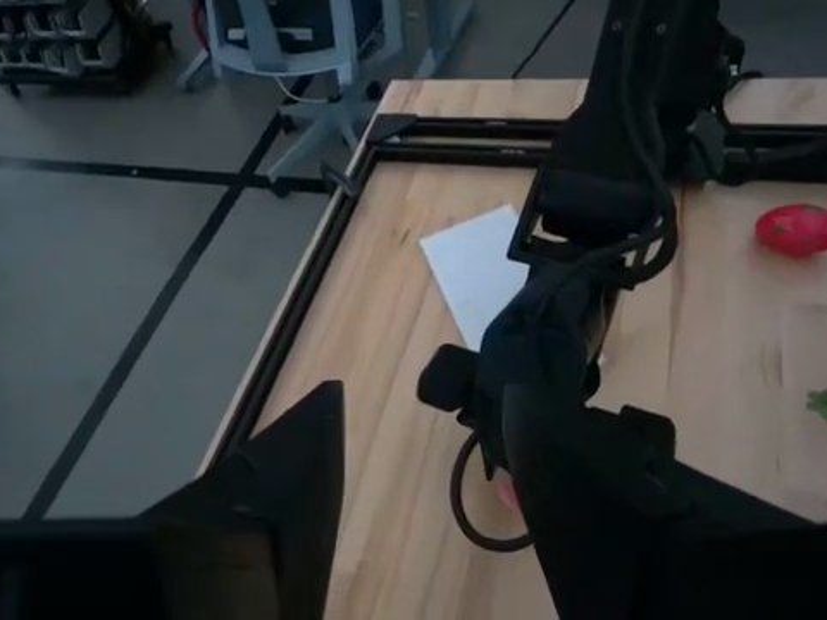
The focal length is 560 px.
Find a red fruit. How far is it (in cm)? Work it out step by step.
Pixel: (802, 229)
Edge pixels: (798, 204), (808, 255)
Size in pixels = √((808 - 798)² + (255 - 204)²) = 52 px
Physical size ≈ 5.2 cm
Distance from the camera = focal length · physical size / size in pixels = 560 · 5.2 / 52 = 56.0 cm
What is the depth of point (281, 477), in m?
0.07
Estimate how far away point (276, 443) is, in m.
0.08
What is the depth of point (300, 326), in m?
0.65
